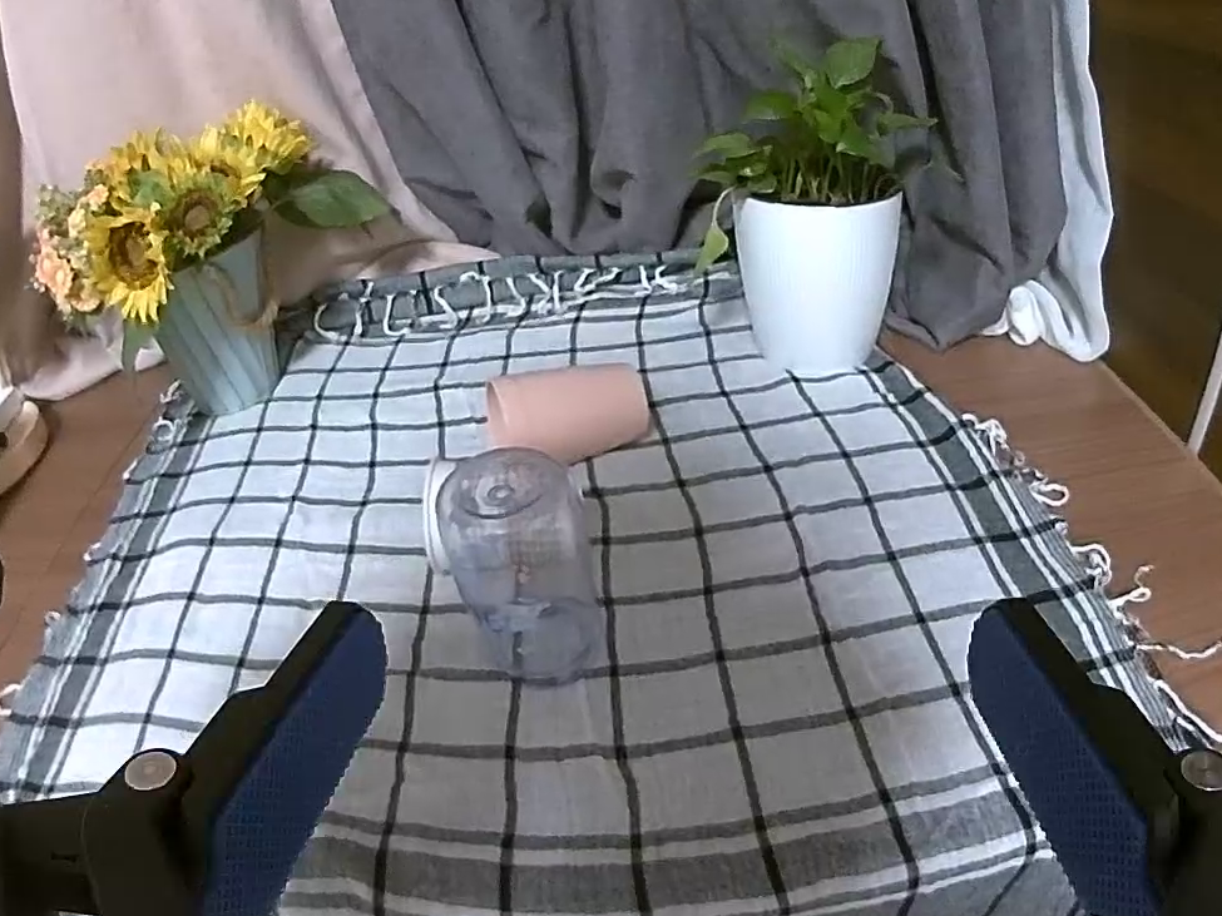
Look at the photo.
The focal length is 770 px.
Width-wise, the pink cup comes in at 2.7 inches.
Of the grey-and-white checked cloth and the pink cup, the shallower in depth is the grey-and-white checked cloth.
The real-world distance between the pink cup at (572, 412) and the white potted plant at (815, 187) is approximately 10.8 inches.
End to end, the pink cup spans about 4.6 inches.
Of the white potted plant at (815, 187) and the green plant at (829, 102), the shallower in depth is the green plant.
The actual distance between the grey-and-white checked cloth at (773, 786) and the green plant at (829, 102) is close to 17.7 inches.
